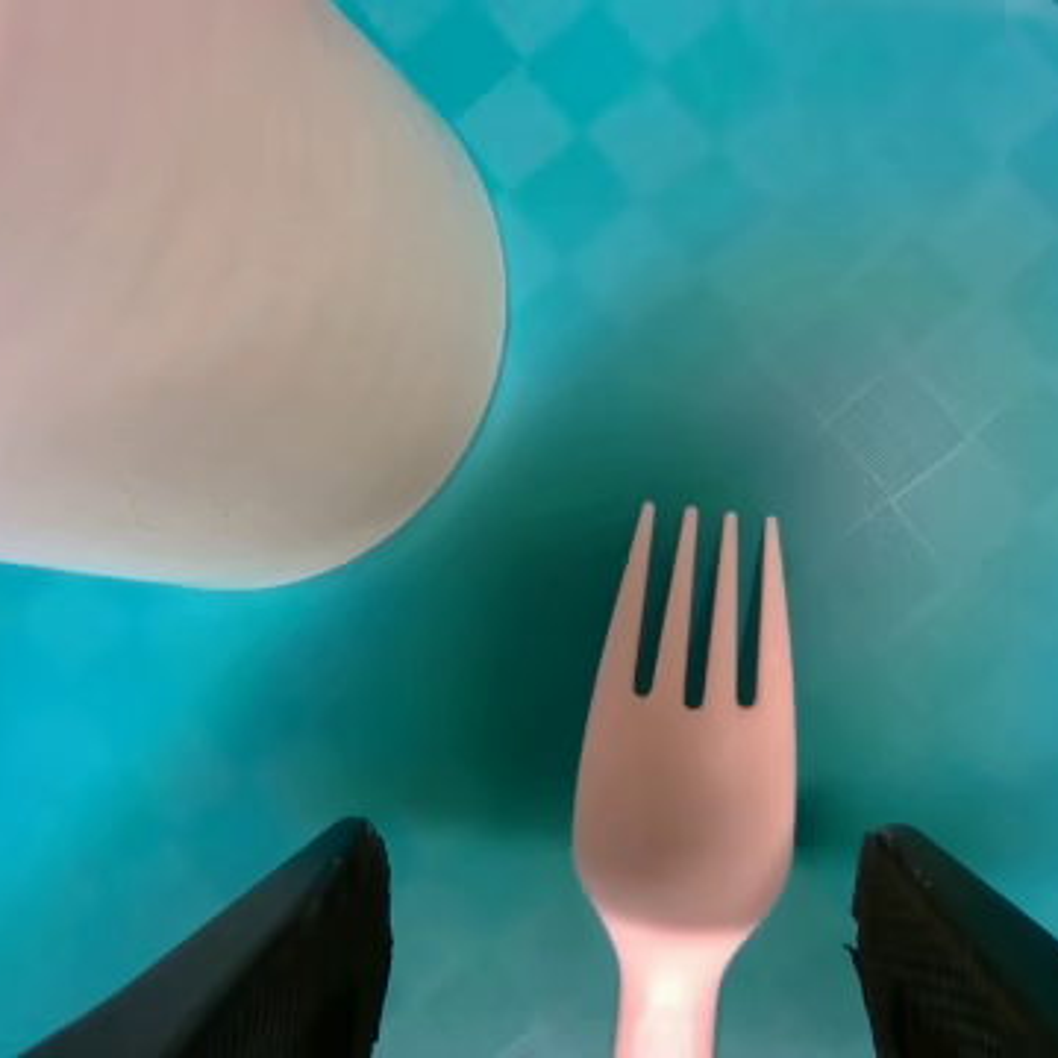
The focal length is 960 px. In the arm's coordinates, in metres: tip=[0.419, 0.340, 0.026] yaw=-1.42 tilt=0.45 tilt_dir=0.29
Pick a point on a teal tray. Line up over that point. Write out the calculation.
Teal tray: pixel (977, 265)
Spot straight below the gripper: (625, 843)
Gap right in the image ≈ 0.044 m
Gap up in the image ≈ 0.068 m
Image right, in the arm's axes = (cos(yaw), sin(yaw)) = (cos(-1.42), sin(-1.42)) = (0.150, -0.989)
Image up, in the arm's axes = (-sin(yaw), cos(yaw)) = (0.989, 0.150)
Move = gap right × image right + gap up × image up = 0.044 × (0.150, -0.989) + 0.068 × (0.989, 0.150) = (0.074, -0.033) m
Goal = tip + move = (0.419, 0.340) + (0.074, -0.033) = (0.493, 0.307) m
Distance to move = √(0.074² + (-0.033)²) = 0.081 m
Lined up before moving (within 0.02 m)? 0.081 ≥ 0.02, so no
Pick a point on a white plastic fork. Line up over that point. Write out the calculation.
White plastic fork: pixel (692, 768)
Spot straight below the gripper: (625, 843)
Gap right in the image ≈ 0.008 m
Gap up in the image ≈ 0.008 m
Image right, in the arm's axes = (cos(yaw), sin(yaw)) = (cos(-1.42), sin(-1.42)) = (0.150, -0.989)
Image up, in the arm's axes = (-sin(yaw), cos(yaw)) = (0.989, 0.150)
Move = gap right × image right + gap up × image up = 0.008 × (0.150, -0.989) + 0.008 × (0.989, 0.150) = (0.009, -0.007) m
Goal = tip + move = (0.419, 0.340) + (0.009, -0.007) = (0.428, 0.333) m
Distance to move = √(0.009² + (-0.007)²) = 0.011 m
Lined up before moving (within 0.02 m)? 0.011 < 0.02, so yes
